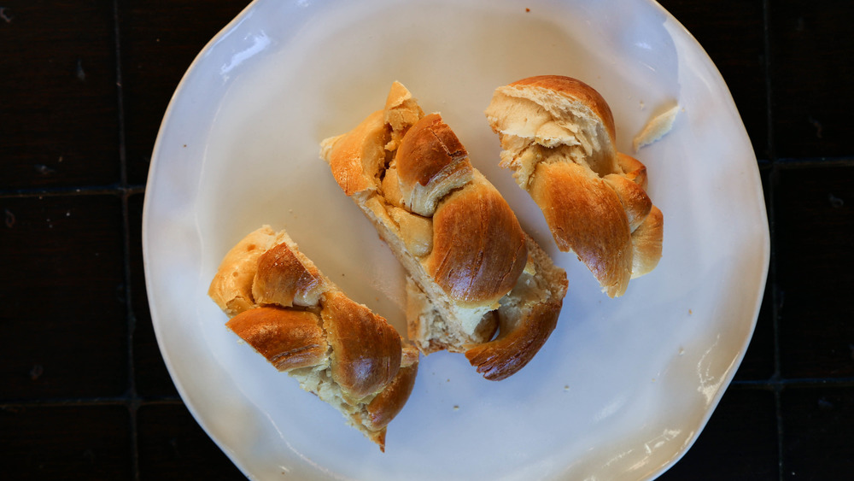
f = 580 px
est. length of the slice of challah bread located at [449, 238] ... 5 inches
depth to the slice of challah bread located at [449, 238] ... 9 inches
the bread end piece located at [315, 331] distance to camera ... 9 inches
